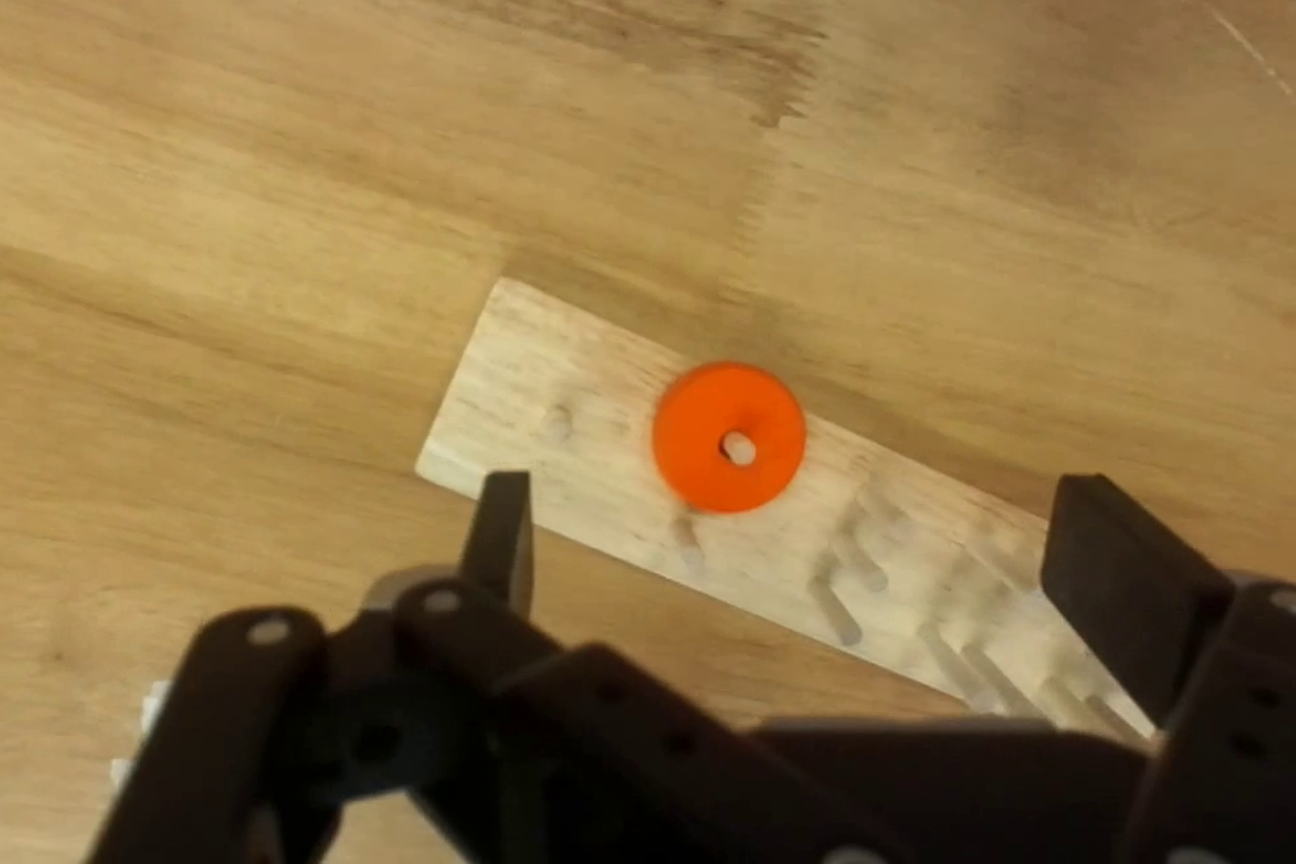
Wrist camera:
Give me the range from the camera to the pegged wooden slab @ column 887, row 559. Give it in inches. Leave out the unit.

10.3

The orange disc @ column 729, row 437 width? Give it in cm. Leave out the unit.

3.9

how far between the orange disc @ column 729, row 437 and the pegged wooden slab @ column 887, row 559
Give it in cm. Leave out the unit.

5.9

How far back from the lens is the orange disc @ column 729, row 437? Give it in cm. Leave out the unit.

24.4

